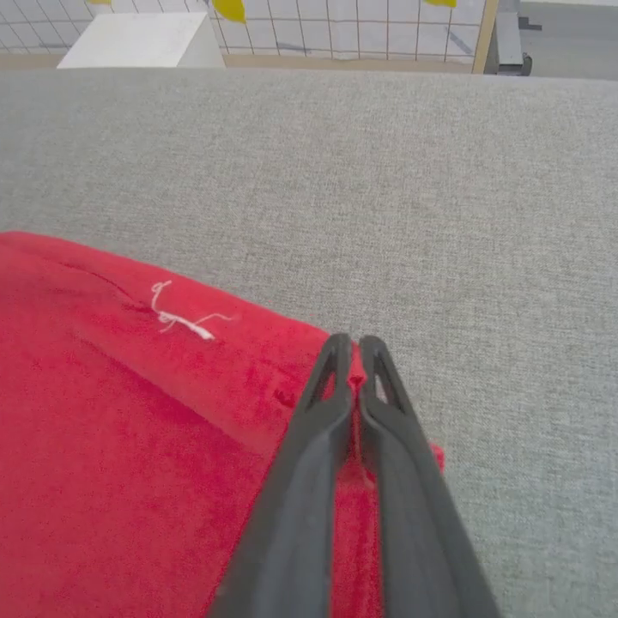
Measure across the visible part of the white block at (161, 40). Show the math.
Physical size: about 24.1 cm
Endpoints: (77, 40), (215, 40)
Size in the image = 215 - 77 = 138 px
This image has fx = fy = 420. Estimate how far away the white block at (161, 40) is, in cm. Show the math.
Depth = focal length * physical size / size in the image = 420 * 24.1 / 138 = 73.3 cm
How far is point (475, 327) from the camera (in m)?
0.175
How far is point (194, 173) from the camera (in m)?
0.229
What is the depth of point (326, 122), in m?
0.246
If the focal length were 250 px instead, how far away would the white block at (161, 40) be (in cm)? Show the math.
Depth = focal length * physical size / size in the image = 250 * 24.1 / 138 = 43.7 cm
